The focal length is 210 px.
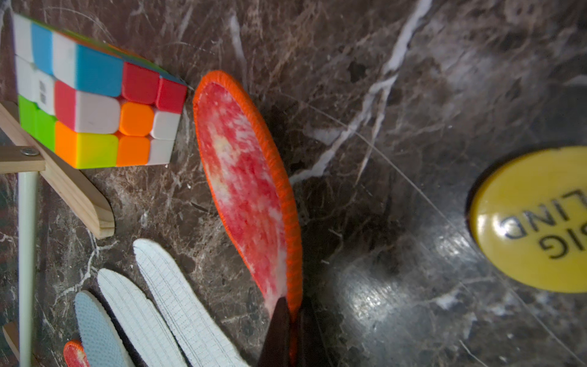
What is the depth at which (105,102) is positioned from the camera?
0.101 metres

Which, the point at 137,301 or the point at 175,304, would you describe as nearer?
the point at 175,304

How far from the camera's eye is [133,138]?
12.0 cm

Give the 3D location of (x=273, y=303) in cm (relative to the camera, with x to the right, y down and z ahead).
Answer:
(-0.9, 6.0, 11.5)

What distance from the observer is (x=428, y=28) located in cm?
8.4

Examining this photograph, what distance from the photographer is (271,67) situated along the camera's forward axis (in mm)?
113

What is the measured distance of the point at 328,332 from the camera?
125 millimetres

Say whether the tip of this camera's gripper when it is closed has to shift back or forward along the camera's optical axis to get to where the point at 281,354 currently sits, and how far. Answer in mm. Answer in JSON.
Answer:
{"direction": "back", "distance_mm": 33}

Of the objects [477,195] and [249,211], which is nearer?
[477,195]

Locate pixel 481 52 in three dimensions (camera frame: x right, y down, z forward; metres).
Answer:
(0.074, -0.049, 0.079)

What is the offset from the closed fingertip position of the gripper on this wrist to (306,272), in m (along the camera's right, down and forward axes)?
(0.009, -0.004, 0.029)

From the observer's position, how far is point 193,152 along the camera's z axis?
5.66 inches

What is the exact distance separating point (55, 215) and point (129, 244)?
0.471 ft

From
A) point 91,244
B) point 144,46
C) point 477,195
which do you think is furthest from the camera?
point 91,244

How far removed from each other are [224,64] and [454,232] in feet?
0.480

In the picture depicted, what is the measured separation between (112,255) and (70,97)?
0.177 metres

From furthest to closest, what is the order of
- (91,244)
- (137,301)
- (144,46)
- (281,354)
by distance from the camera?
1. (91,244)
2. (137,301)
3. (144,46)
4. (281,354)

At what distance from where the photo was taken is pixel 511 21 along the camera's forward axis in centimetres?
7.5

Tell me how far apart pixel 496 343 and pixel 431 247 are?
0.048m

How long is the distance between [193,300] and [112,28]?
207mm

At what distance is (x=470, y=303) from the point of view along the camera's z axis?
94 mm

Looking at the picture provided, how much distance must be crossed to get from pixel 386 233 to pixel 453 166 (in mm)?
40

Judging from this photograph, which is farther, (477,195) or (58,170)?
(58,170)

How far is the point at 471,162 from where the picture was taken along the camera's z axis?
86 millimetres

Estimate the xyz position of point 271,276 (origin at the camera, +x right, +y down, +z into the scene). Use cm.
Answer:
(-1.0, 4.5, 11.2)

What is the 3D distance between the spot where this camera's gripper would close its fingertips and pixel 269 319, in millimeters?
60

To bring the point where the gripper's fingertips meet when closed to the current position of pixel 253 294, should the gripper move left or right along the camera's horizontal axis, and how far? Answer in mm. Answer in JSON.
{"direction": "left", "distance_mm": 27}
